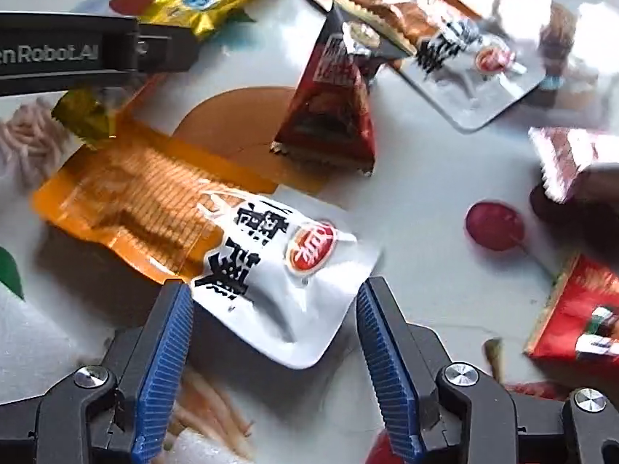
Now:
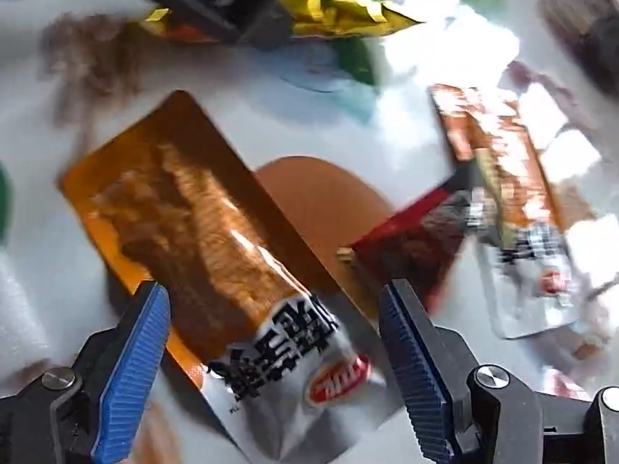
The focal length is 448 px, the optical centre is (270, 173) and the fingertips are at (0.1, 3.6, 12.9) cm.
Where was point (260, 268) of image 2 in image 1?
[209, 192]
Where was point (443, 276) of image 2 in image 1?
[364, 111]
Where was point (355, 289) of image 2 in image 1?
[293, 174]
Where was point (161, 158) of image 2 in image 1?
[108, 161]
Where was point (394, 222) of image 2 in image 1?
[298, 96]
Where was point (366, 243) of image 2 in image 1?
[285, 127]
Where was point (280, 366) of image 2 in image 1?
[254, 251]
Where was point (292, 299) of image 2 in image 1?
[243, 204]
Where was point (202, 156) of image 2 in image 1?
[136, 144]
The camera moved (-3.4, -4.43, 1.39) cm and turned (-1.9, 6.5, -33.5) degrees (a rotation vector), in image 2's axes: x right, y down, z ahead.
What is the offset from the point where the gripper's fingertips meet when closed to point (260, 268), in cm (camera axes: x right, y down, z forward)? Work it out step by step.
Match in image 1: (209, 192)
Lens distortion: small
Without the rotation = (209, 192) rotated by (1.9, -6.5, 33.5) degrees = (163, 126)
Disparity in y = 126 - 268 = -142 px
Pixels from centre = 126 - 173 = -47 px
Depth = (focal length * move down - pixels from centre * move ahead) / disparity = (448 * (-4.43) - (-47) * 1.39) / (-142) = (-1984.64 - (-65.33)) / (-142) = -1919.31 / (-142) = 13.5 cm
Right of the camera = (x - centre x) * depth / focal length = (260 - 270) * 13.5 / 448 = -0.3 cm
Down from the camera = (y - centre y) * depth / focal length = (268 - 173) * 13.5 / 448 = 2.9 cm
Offset = (right, down, depth) - fingertips = (-0.3, 2.9, 13.5) - (0.1, 3.6, 12.9) = (-0.4, -0.7, 0.6) cm
Between the fingers? maybe
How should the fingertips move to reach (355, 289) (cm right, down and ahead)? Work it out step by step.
Match in image 1: (293, 174)
Lens distortion: small
Without the rotation = (293, 174) rotated by (1.9, -6.5, 33.5) degrees = (245, 158)
Disparity in y = 158 - 289 = -131 px
Pixels from centre = 158 - 173 = -15 px
Depth = (focal length * move down - pixels from centre * move ahead) / disparity = (448 * (-4.43) - (-15) * 1.39) / (-131) = (-1984.64 - (-20.85)) / (-131) = -1963.79 / (-131) = 15.0 cm
Right of the camera = (x - centre x) * depth / focal length = (355 - 270) * 15.0 / 448 = 2.8 cm
Down from the camera = (y - centre y) * depth / focal length = (289 - 173) * 15.0 / 448 = 3.9 cm
Offset = (right, down, depth) - fingertips = (2.8, 3.9, 15.0) - (0.1, 3.6, 12.9) = (2.7, 0.3, 2.1) cm
Between the fingers? no
